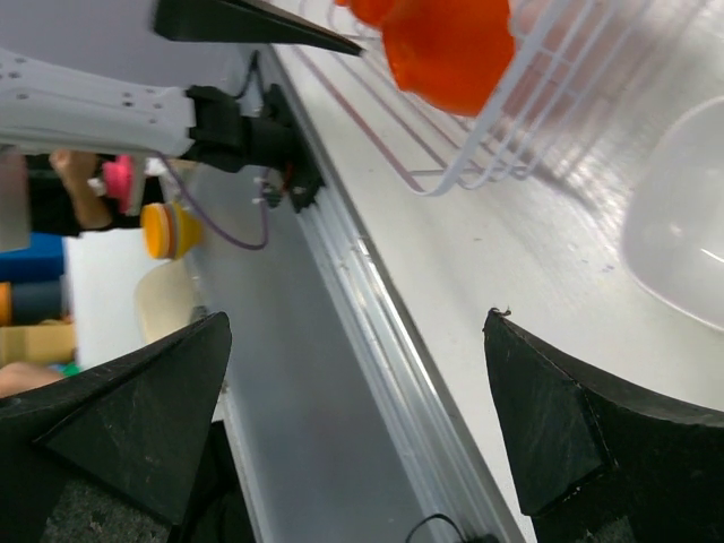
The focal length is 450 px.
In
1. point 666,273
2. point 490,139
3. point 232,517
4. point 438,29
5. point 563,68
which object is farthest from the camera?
point 232,517

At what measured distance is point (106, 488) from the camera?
3.20 inches

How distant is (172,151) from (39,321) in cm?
246.2

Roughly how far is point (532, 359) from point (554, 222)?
0.24 m

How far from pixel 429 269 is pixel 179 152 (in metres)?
0.32

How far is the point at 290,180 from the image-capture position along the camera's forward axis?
601 millimetres

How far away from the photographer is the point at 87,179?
1361mm

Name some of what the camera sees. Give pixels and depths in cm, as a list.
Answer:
- white bowl [679, 226]: 24.0 cm

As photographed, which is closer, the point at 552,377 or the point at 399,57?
the point at 552,377

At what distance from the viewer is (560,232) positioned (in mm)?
312

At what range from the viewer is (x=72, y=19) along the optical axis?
62.7cm

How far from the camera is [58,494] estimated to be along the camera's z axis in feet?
0.23

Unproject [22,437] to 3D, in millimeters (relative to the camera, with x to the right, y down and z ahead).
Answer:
(-49, 24, 62)

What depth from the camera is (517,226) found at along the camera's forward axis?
33.9cm

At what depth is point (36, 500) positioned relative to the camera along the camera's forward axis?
0.07 meters

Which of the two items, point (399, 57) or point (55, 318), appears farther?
point (55, 318)

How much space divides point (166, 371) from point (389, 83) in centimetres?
41.2

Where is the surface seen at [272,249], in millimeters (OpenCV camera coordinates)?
(-150, -30, 673)
